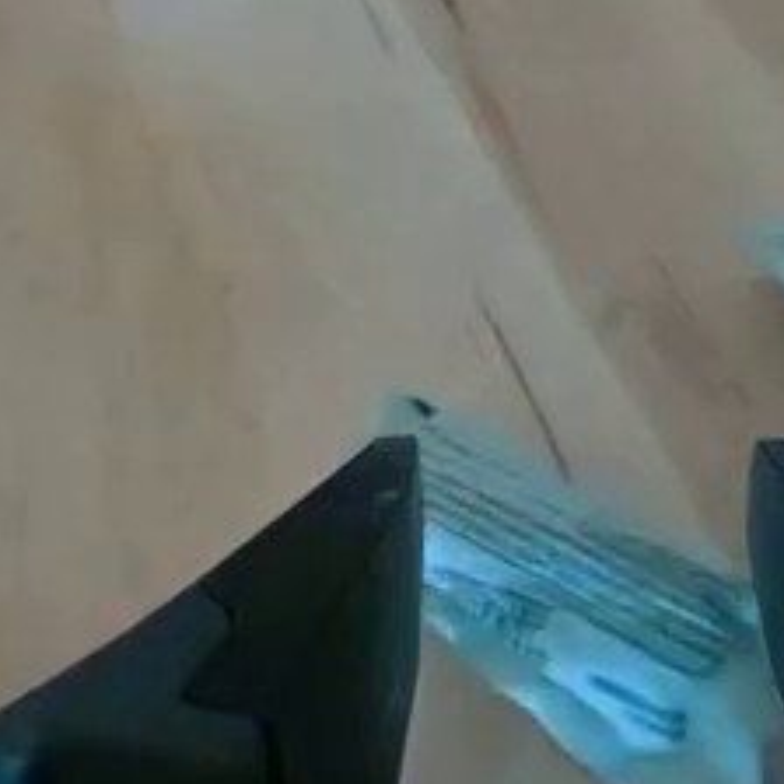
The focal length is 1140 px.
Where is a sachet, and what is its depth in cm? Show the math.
Pixel: (575, 624)
Endpoints: (509, 699), (642, 532)
Size in pixels = sqrt((642 - 509)**2 + (699 - 532)**2) = 213 px
True size ~ 2.2 cm
Depth = focal length * true size / size in pixels = 1140 * 2.2 / 213 = 11.8 cm
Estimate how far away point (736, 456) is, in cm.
13.2
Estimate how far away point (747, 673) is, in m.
0.109
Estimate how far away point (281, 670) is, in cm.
6.3
